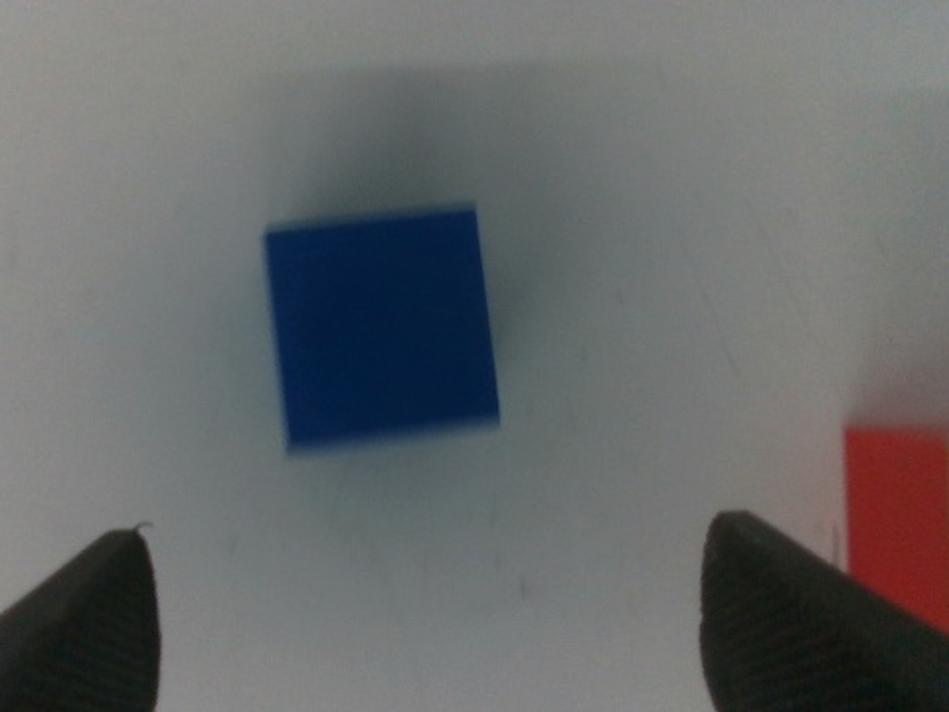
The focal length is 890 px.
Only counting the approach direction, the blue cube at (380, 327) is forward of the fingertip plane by 0.09 m.
